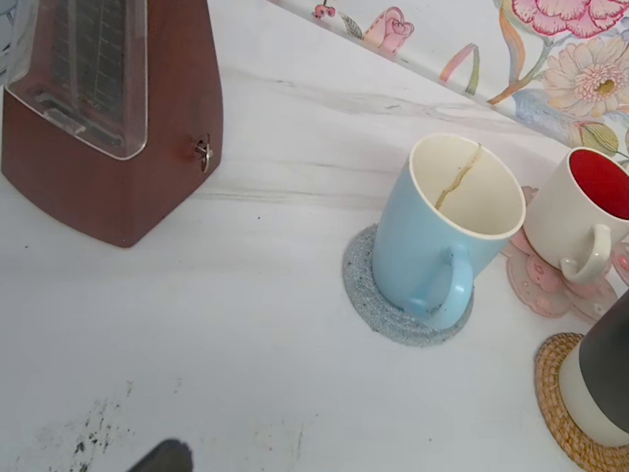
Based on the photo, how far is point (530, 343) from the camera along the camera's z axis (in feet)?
1.204

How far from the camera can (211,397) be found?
0.297 metres

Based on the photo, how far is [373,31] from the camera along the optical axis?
1.932ft

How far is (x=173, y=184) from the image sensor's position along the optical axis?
0.348 m

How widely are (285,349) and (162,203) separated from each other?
0.120 m

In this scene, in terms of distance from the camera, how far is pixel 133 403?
28.9 cm

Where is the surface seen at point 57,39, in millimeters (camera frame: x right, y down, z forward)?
(-126, -94, 274)

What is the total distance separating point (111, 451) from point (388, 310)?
0.571 ft

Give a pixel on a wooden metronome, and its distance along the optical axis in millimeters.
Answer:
(102, 38), 261 millimeters

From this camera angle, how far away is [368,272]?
14.30 inches

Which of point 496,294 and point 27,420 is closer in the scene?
point 27,420

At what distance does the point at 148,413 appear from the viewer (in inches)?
11.32

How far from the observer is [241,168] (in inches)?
15.83

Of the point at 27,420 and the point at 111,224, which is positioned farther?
the point at 111,224

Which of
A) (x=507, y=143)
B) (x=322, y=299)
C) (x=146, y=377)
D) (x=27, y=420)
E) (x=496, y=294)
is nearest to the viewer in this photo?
(x=27, y=420)

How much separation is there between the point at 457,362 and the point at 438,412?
0.130 feet

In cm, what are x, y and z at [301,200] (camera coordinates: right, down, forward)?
(-0.7, -2.8, 39.7)

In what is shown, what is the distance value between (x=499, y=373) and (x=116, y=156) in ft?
0.929
